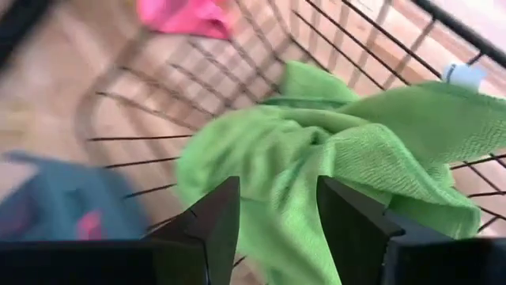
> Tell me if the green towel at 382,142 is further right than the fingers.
yes
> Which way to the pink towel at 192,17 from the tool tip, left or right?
Left for the pink towel at 192,17.
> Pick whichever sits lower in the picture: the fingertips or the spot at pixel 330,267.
The spot at pixel 330,267 is lower in the picture.
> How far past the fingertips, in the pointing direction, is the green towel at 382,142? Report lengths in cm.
Close to 4.1 cm.
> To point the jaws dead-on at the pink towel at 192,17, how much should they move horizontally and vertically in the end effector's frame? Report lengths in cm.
Move the gripper 9.0 cm left and 9.2 cm up.
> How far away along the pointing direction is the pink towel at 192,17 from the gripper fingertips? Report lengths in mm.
Around 256 mm to go.
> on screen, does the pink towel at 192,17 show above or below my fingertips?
The pink towel at 192,17 appears above the fingertips in the camera image.
